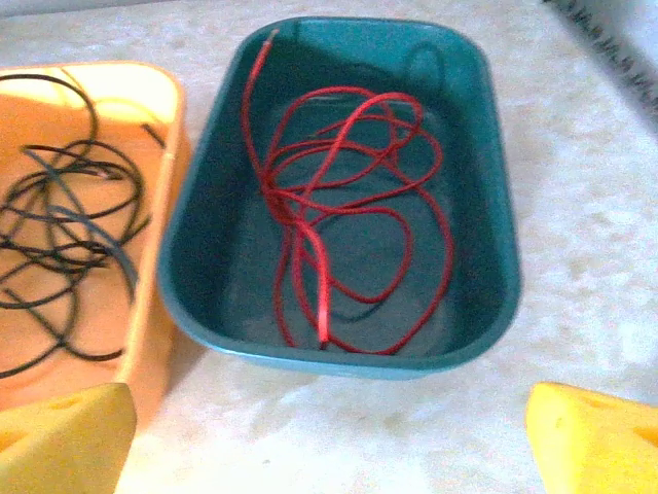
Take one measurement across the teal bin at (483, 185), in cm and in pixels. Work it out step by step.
True size ≈ 16.1 cm
Edge pixels: (186, 183), (511, 209)
Size in the image = sqrt((511 - 186)^2 + (209 - 183)^2) = 326 px
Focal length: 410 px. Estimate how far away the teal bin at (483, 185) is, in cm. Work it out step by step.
Distance = focal length * true size / size in the image = 410 * 16.1 / 326 = 20.2 cm
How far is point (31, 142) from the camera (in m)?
0.298
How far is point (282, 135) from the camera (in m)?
0.309
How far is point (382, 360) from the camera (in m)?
0.161
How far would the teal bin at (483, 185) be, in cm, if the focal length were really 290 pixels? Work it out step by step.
Distance = focal length * true size / size in the image = 290 * 16.1 / 326 = 14.3 cm
